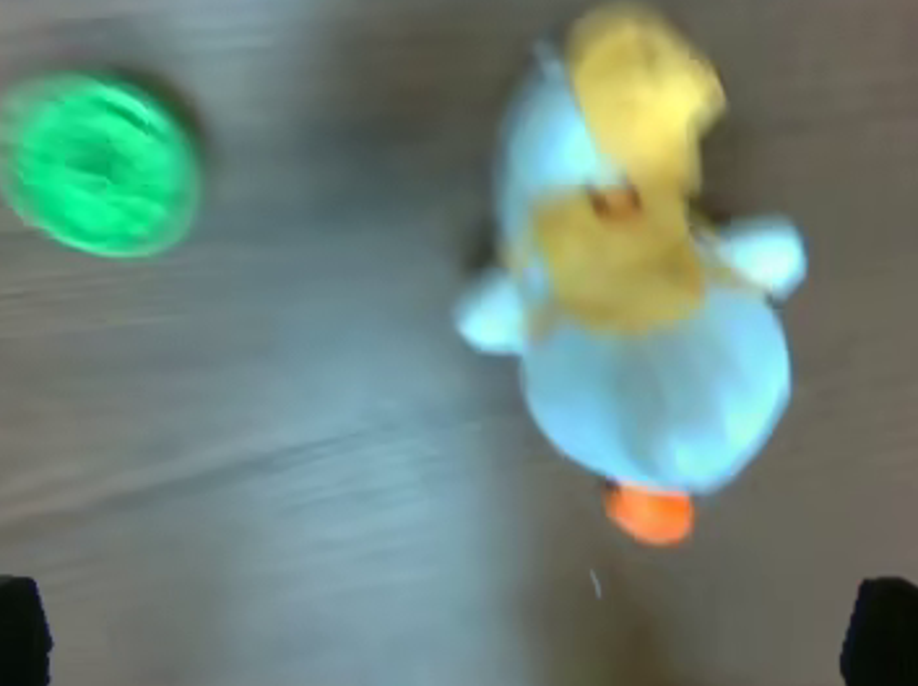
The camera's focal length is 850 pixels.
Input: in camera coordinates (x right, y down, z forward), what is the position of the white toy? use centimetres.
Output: 5.2, -0.6, 22.3
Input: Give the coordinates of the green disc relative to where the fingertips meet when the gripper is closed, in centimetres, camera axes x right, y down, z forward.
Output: -9.4, -8.1, 14.1
